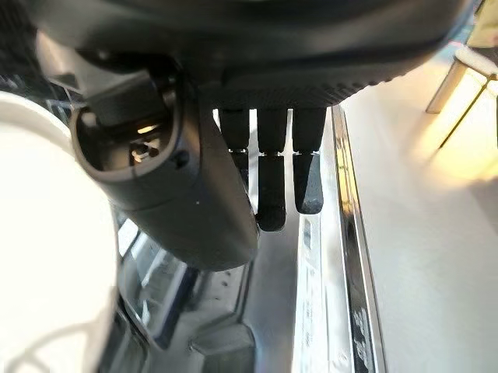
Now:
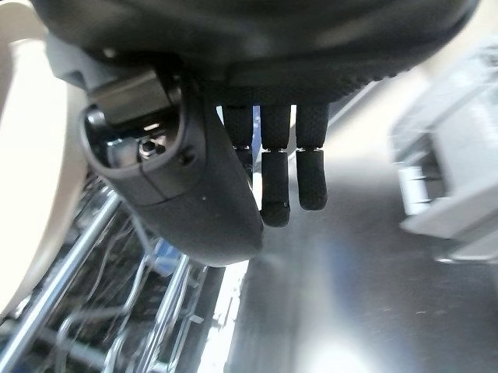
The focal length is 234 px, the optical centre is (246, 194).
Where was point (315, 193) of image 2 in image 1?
moved
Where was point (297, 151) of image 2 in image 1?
moved
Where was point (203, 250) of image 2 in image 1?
on the gripper
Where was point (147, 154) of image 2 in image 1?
moved
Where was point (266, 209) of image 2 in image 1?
moved
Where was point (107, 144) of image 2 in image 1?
moved
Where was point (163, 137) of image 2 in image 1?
moved
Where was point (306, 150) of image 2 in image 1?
moved
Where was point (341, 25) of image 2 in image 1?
on the gripper
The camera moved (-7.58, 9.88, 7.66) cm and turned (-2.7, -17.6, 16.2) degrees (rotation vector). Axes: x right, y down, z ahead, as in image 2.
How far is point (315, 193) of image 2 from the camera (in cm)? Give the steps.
In image 1: it moved, so can't triangulate
Depth by eye ≈ 13.0 cm
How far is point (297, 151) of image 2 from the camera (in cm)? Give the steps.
In image 1: it moved, so can't triangulate
Depth by eye ≈ 13.6 cm
